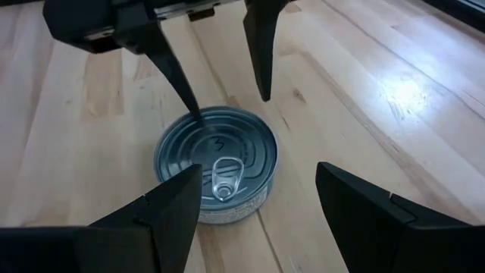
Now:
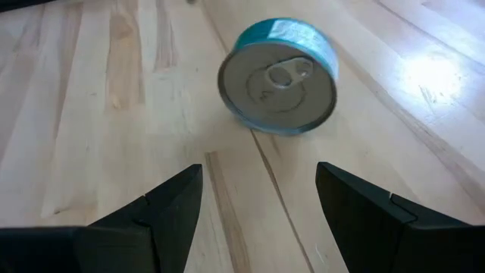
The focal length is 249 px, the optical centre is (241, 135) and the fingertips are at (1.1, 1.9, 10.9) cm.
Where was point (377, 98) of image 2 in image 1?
[350, 113]
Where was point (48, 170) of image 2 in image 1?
[16, 179]
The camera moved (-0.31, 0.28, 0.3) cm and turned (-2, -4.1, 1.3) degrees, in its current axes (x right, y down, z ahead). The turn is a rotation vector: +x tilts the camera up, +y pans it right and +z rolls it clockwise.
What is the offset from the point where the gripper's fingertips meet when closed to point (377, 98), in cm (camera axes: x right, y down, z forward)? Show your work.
Match in image 1: (350, 113)
Lens distortion: small
With the camera's turn undone = (350, 113) rotated by (2, 4.1, -1.3) degrees = (372, 101)
Parallax in x = 372 - 377 = -5 px, too small to triangulate
Depth: about 22.3 cm
Right of the camera = (x - centre x) * depth / focal length = (377 - 241) * 22.3 / 249 = 12.2 cm
Down from the camera = (y - centre y) * depth / focal length = (98 - 135) * 22.3 / 249 = -3.3 cm
From the fingertips = (right, down, depth) - fingertips = (12.2, -3.3, 22.3) - (1.1, 1.9, 10.9) = (11.1, -5.2, 11.4) cm
If I closed now, would that point be between the fingertips? no
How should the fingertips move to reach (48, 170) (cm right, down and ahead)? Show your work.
Match in image 1: (16, 179)
Lens distortion: small
With the camera's turn undone = (16, 179) rotated by (2, 4.1, -1.3) degrees = (48, 172)
Parallax in y = 172 - 170 = 2 px, too small to triangulate
Depth: about 21.1 cm
Right of the camera: about -16.6 cm
Down from the camera: about 3.0 cm
From the fingertips = (right, down, depth) - fingertips = (-16.6, 3.0, 21.1) - (1.1, 1.9, 10.9) = (-17.7, 1.1, 10.2) cm
If I closed now, would that point be between the fingertips? no
